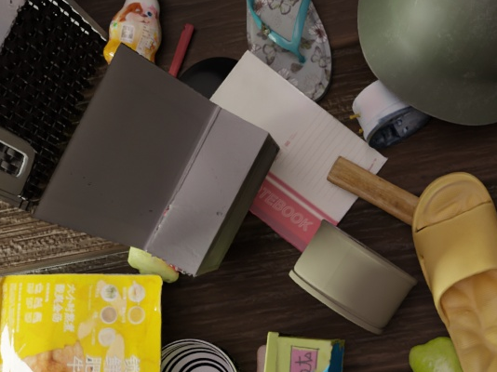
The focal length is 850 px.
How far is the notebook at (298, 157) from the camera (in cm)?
101.2
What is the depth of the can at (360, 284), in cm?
95.8
